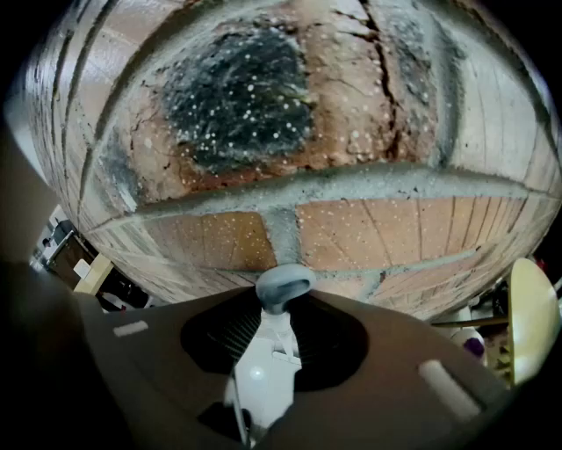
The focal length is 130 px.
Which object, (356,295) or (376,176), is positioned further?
(356,295)

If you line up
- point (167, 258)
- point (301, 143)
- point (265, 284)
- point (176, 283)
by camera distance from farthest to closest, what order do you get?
point (176, 283)
point (167, 258)
point (265, 284)
point (301, 143)

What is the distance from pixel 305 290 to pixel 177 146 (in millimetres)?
105

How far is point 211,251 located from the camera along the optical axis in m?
0.082

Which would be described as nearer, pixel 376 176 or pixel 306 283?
pixel 376 176

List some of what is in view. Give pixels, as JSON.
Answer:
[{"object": "white handle", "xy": [264, 369]}]

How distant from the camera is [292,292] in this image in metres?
0.084

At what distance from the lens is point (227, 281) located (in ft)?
0.373

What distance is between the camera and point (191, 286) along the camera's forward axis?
158 millimetres

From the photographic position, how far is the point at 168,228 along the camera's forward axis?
73 millimetres

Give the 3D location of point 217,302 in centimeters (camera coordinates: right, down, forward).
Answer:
(-3.8, 4.8, 6.9)

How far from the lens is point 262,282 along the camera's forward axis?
0.087 m

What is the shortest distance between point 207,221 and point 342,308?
0.284 ft

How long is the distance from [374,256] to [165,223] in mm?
127

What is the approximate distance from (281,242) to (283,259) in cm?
1.3

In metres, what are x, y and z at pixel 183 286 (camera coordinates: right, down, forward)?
(-0.156, 0.101, 0.173)

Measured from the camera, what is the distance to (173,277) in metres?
0.153

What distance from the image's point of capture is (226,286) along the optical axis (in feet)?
0.413
